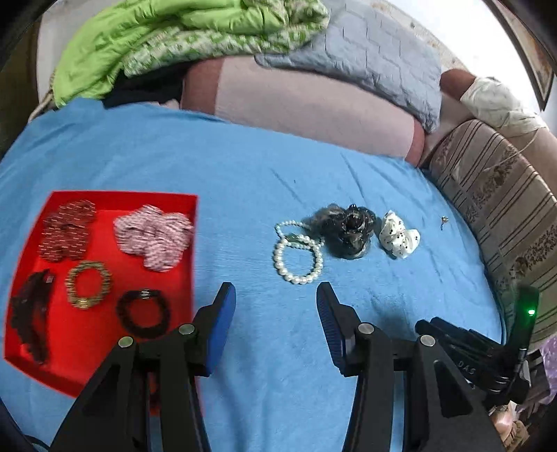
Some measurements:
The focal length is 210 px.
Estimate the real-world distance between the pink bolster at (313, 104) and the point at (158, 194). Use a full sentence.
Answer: distance from the pink bolster at (313, 104) to the point at (158, 194) is roughly 45.5 centimetres
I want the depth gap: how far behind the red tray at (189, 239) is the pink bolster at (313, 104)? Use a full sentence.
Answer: The range offset of the pink bolster at (313, 104) beyond the red tray at (189, 239) is 26.6 centimetres.
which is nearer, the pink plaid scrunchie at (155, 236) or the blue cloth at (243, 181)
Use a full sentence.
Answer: The nearer to the camera, of the pink plaid scrunchie at (155, 236) and the blue cloth at (243, 181), is the pink plaid scrunchie.
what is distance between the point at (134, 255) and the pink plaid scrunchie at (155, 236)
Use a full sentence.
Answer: Taking depth into account, the point at (134, 255) and the pink plaid scrunchie at (155, 236) are 4.2 centimetres apart.
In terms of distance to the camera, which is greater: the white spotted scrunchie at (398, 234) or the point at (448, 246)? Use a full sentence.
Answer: Between the white spotted scrunchie at (398, 234) and the point at (448, 246), the greater distance from the camera belongs to the point at (448, 246).
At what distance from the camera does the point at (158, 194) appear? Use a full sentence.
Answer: The range from the camera to the point at (158, 194) is 22.8 centimetres.
